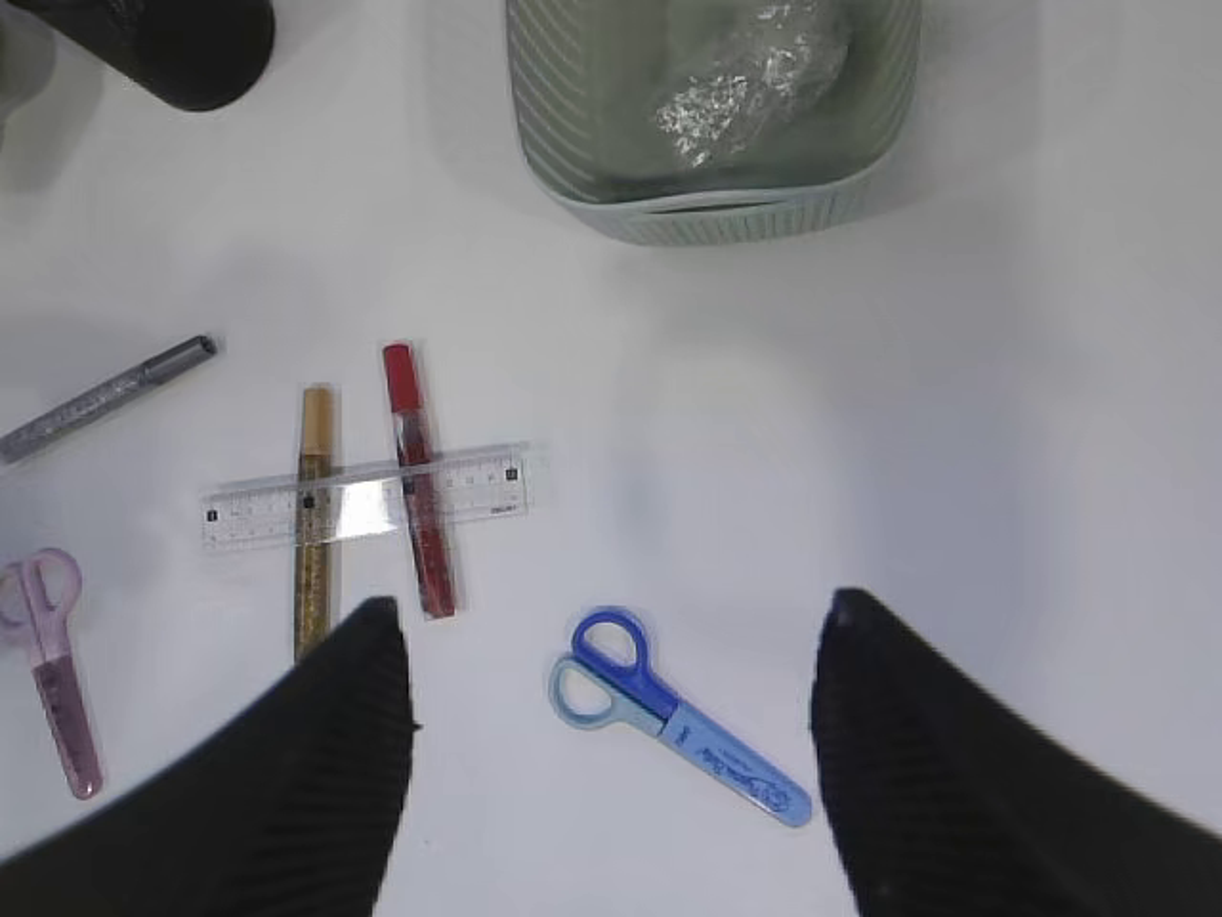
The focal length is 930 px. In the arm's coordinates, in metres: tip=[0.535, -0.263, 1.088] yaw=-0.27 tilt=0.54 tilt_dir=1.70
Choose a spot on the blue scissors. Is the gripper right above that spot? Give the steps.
Blue scissors: at (646, 705)
Going straight down, the gripper lands at: (745, 521)
Gap right in the image: about -0.044 m
Gap up in the image: about -0.078 m
Image right, in the arm's axes = (cos(yaw), sin(yaw)) = (cos(-0.27), sin(-0.27)) = (0.964, -0.267)
Image up, in the arm's axes = (-sin(yaw), cos(yaw)) = (0.267, 0.964)
Move = gap right * image right + gap up * image up = -0.044 * (0.964, -0.267) + (-0.078) * (0.267, 0.964) = (-0.063, -0.063) m
Goal = tip + move = (0.535, -0.263) + (-0.063, -0.063) = (0.472, -0.326) m
Length of the move = sqrt((-0.063)^2 + (-0.063)^2) = 0.089 m
Lined up (within 0.02 m)? 0.089 >= 0.02, so no
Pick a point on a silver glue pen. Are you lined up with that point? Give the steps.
Silver glue pen: at (121, 390)
Going straight down, the gripper lands at: (745, 521)
Gap right in the image: about -0.312 m
Gap up in the image: about 0.067 m
Image right, in the arm's axes = (cos(yaw), sin(yaw)) = (cos(-0.27), sin(-0.27)) = (0.964, -0.267)
Image up, in the arm's axes = (-sin(yaw), cos(yaw)) = (0.267, 0.964)
Move = gap right * image right + gap up * image up = -0.312 * (0.964, -0.267) + 0.067 * (0.267, 0.964) = (-0.283, 0.148) m
Goal = tip + move = (0.535, -0.263) + (-0.283, 0.148) = (0.252, -0.115) m
Length of the move = sqrt((-0.283)^2 + 0.148^2) = 0.319 m
Lined up (within 0.02 m)? 0.319 >= 0.02, so no
